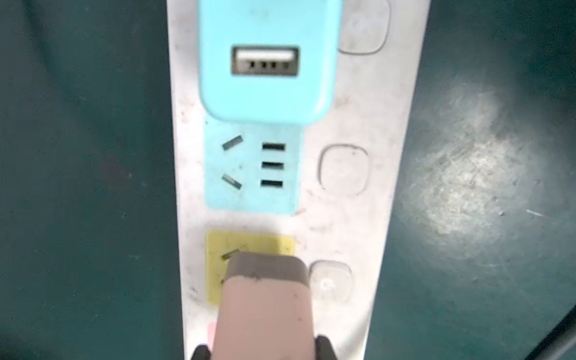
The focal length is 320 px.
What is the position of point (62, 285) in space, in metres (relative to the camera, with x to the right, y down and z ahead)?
(-0.125, 0.055, 0.162)

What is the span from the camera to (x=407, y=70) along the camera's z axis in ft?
0.327

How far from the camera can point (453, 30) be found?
0.124 metres

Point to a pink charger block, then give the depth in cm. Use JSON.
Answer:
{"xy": [263, 325], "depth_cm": 8.3}

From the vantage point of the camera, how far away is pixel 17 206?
5.74 inches

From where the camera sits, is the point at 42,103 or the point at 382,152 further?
the point at 42,103

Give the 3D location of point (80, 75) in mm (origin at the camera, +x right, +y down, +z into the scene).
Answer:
(-89, -42, 126)

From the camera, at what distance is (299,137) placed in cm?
10.5

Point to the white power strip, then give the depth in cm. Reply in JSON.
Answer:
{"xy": [359, 210], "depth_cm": 11.4}

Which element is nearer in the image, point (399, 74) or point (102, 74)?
point (399, 74)

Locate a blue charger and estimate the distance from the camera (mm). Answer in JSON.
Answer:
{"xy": [268, 28], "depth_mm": 69}

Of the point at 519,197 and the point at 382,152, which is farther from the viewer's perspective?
the point at 519,197

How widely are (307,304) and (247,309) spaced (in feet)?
0.056

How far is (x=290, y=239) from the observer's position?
0.386 ft

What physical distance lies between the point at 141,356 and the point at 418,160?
0.177 meters

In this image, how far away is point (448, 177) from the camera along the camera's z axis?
0.142 m

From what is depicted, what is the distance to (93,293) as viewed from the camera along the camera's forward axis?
0.163 meters

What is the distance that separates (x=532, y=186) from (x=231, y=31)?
0.135 m

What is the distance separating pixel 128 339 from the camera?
173 millimetres

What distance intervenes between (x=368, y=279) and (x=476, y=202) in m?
0.058
